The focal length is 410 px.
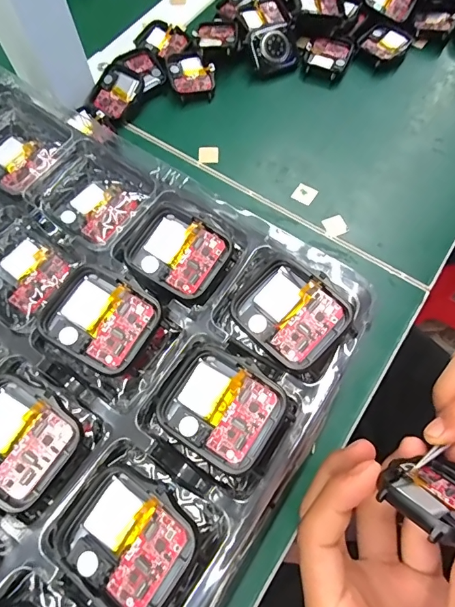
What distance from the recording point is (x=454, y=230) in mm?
298

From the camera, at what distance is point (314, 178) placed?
31.4cm

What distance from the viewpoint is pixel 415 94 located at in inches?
13.55

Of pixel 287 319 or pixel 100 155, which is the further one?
pixel 100 155

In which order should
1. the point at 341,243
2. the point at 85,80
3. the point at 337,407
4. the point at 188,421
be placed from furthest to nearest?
1. the point at 85,80
2. the point at 341,243
3. the point at 337,407
4. the point at 188,421

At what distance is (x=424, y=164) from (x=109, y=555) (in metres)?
0.33

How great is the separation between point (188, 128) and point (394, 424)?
429mm

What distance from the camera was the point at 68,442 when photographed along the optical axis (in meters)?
0.16

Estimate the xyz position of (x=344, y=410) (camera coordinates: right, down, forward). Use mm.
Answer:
(70, 64, 248)

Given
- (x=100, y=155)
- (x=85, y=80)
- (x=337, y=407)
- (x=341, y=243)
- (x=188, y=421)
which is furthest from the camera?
(x=85, y=80)

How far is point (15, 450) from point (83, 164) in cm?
14.0

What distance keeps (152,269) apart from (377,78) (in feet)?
0.97

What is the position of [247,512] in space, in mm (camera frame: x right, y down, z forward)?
(7, 76, 151)

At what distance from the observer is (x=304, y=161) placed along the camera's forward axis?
322 millimetres

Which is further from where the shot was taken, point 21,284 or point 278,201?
point 278,201

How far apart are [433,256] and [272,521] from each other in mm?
202

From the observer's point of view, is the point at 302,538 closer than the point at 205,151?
Yes

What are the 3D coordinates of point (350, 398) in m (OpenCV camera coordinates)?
(0.074, 0.057, 0.250)

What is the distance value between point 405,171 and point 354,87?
0.09 m

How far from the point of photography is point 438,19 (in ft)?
1.21

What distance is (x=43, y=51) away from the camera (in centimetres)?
28.0

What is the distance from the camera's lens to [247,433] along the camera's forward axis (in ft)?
0.50

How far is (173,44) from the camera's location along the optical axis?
36.4 cm
